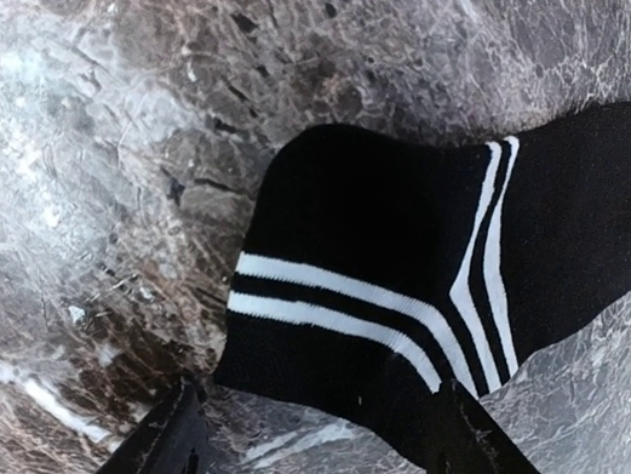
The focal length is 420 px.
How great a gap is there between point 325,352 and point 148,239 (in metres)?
0.050

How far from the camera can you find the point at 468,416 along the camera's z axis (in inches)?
2.81

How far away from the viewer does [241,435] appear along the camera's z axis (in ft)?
0.320

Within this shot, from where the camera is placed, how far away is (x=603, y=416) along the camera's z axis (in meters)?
0.158

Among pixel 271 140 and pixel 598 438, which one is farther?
pixel 598 438

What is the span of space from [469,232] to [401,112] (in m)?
0.036

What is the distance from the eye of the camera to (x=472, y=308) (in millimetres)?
112

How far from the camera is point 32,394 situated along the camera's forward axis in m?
0.079

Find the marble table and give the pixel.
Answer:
[81, 147]

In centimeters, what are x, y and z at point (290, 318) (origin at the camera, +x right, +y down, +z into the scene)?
(-0.6, 1.9, 9.6)

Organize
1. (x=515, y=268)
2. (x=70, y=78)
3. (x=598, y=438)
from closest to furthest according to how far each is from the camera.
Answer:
(x=70, y=78) < (x=515, y=268) < (x=598, y=438)

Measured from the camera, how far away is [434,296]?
0.107m

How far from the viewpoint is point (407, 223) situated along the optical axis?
10.0 centimetres

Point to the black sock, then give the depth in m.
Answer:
[420, 268], 0.103 m

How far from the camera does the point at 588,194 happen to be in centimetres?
11.9

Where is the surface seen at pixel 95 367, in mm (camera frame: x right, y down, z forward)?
(-51, 30, 83)

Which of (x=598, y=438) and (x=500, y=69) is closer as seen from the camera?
(x=500, y=69)

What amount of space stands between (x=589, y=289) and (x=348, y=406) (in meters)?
0.100
